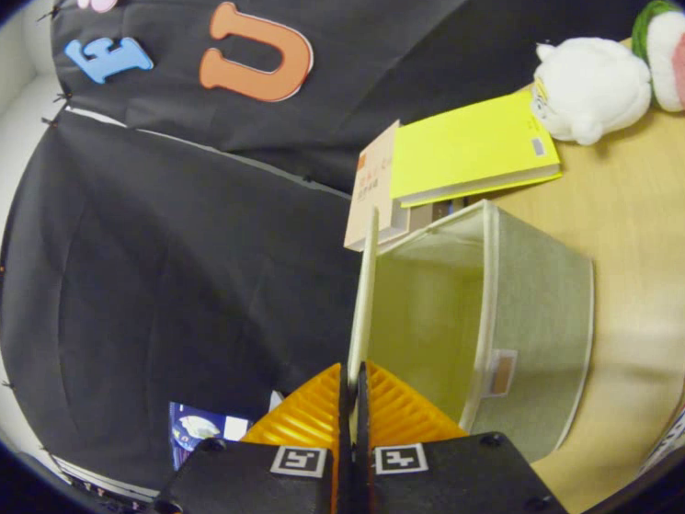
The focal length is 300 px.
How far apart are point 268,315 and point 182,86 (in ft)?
2.84

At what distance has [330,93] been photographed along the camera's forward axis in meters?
0.60

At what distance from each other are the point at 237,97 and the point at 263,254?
0.56m

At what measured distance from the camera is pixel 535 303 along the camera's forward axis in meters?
0.18

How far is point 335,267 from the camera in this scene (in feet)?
3.32

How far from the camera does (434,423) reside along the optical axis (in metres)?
0.08

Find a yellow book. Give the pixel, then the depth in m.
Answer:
[469,151], 0.378 m

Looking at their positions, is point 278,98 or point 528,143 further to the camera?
point 278,98

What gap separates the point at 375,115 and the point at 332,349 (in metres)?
0.87

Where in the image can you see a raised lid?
(361, 293)

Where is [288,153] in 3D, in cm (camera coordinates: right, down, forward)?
(-17.0, -36.6, 85.5)

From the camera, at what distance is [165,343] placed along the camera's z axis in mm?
828

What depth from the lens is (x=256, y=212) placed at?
922 mm

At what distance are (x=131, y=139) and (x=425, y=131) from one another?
97.2cm

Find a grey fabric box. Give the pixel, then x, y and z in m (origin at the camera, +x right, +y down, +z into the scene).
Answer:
(534, 312), at (0.136, 0.047, 0.175)

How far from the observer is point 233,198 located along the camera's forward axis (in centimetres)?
89.5

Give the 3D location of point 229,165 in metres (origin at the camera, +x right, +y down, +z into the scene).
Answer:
(-0.376, -0.339, 0.884)

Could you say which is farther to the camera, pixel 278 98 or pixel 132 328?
pixel 132 328

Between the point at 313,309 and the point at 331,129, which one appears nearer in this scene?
the point at 331,129

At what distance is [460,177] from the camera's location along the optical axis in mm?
381
